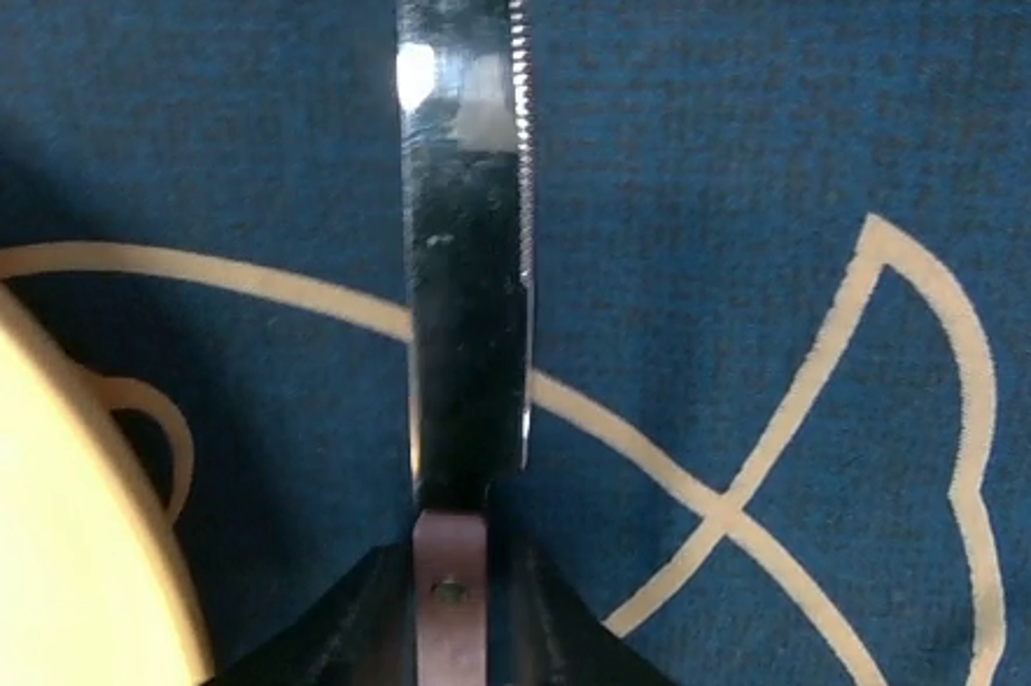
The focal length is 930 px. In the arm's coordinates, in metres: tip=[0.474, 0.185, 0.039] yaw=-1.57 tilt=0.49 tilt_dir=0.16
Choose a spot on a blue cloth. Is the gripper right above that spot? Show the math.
Blue cloth: at (73, 54)
Spot straight below the gripper: (457, 559)
Gap right in the image ~ -0.051 m
Gap up in the image ~ 0.076 m
Image right, in the arm's axes = (cos(yaw), sin(yaw)) = (cos(-1.57), sin(-1.57)) = (0.001, -1.000)
Image up, in the arm's axes = (-sin(yaw), cos(yaw)) = (1.000, 0.001)
Move = gap right * image right + gap up * image up = -0.051 * (0.001, -1.000) + 0.076 * (1.000, 0.001) = (0.076, 0.051) m
Target = tip + move = (0.474, 0.185) + (0.076, 0.051) = (0.550, 0.236) m
Length of the move = sqrt(0.076**2 + 0.051**2) = 0.092 m
Lined up (within 0.02 m)? 0.092 >= 0.02, so no
